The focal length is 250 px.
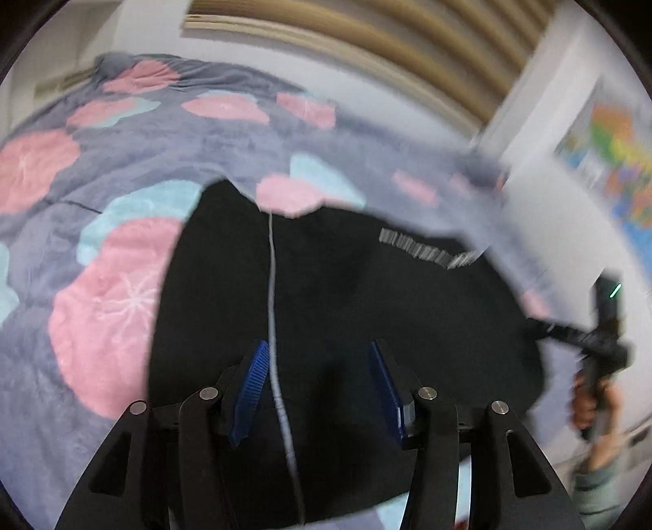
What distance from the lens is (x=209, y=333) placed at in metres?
0.160

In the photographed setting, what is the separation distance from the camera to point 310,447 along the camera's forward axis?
124 millimetres

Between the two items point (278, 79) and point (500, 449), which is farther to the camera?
point (278, 79)

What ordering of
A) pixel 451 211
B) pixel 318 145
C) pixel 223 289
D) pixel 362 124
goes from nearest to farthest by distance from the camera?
pixel 223 289
pixel 318 145
pixel 451 211
pixel 362 124

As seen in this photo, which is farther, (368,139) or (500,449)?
(368,139)

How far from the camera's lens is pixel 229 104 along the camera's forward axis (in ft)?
1.832

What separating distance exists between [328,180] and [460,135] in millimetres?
972

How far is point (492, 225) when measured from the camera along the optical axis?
2.635 feet

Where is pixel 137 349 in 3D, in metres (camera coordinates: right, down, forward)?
(-0.161, 0.063, 0.175)

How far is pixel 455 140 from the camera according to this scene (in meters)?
1.000

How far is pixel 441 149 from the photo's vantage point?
1.041 meters

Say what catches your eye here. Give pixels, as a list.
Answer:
- colourful poster (611,163)

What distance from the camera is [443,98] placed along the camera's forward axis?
80.5cm

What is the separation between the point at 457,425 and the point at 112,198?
1.388 feet

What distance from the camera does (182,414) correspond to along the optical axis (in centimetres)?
6.0

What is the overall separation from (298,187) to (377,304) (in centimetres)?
31.9

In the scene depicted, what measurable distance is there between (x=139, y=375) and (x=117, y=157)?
15.54 inches

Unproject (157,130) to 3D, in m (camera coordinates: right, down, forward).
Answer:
(-0.344, -0.312, 0.387)
